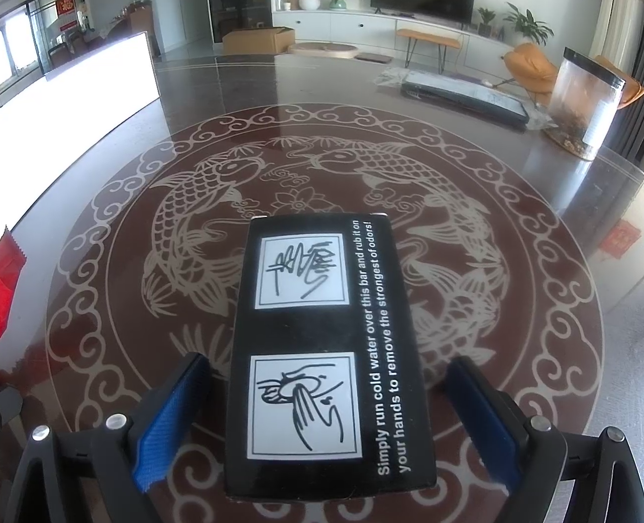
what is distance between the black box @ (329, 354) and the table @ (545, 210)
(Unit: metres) Straight line: 0.204 m.
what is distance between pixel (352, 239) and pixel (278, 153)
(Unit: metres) Straight line: 0.133 m.
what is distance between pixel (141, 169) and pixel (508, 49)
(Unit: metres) Straight line: 2.764 m.
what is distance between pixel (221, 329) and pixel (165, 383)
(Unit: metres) Straight line: 0.045 m.
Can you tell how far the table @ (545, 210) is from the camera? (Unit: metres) 0.184 m from the camera.
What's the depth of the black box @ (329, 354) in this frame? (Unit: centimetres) Roughly 8.7 cm.
